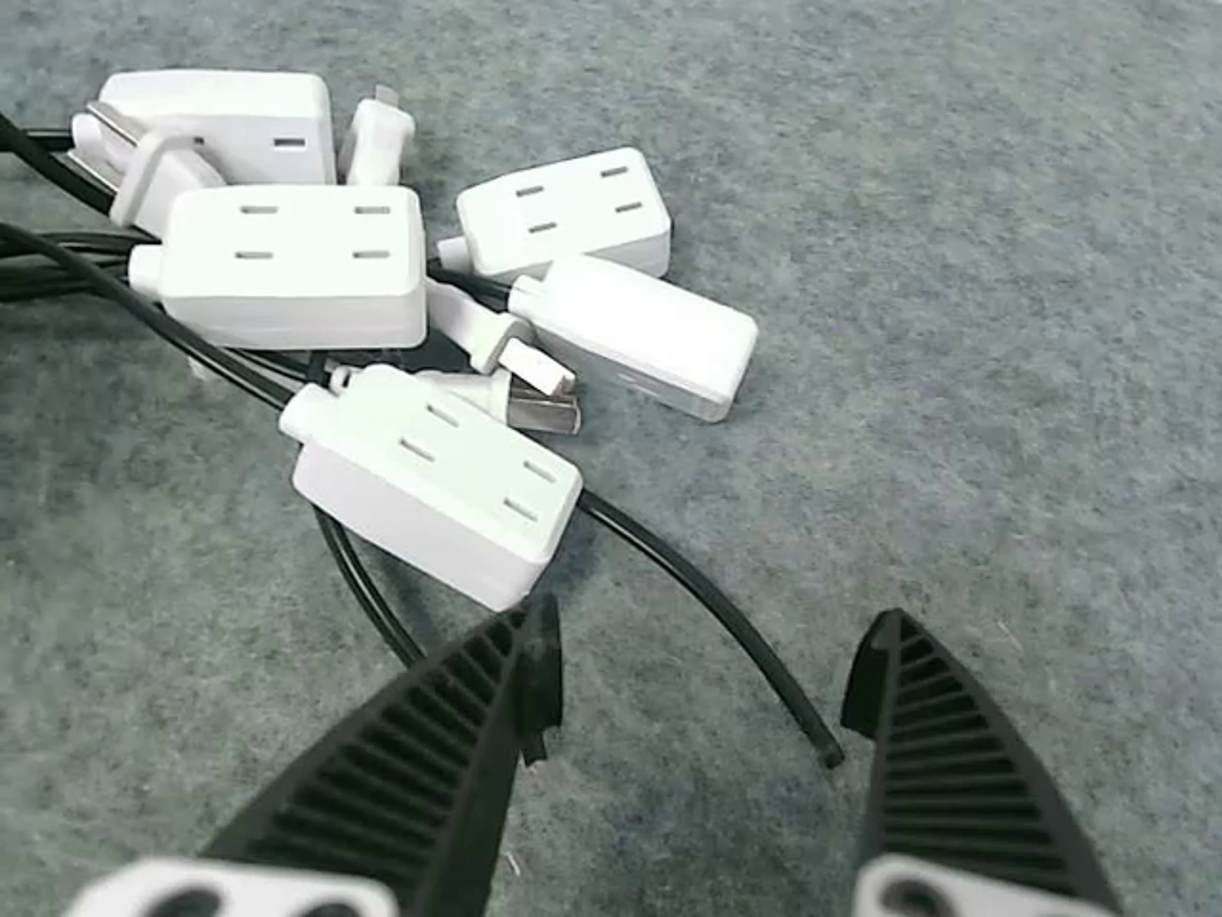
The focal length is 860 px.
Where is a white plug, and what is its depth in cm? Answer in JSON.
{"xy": [592, 205], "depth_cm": 20.1}
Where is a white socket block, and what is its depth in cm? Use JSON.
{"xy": [260, 125], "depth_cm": 18.7}
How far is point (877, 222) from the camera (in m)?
0.238
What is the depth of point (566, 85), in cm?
24.8
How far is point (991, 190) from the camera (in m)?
0.252
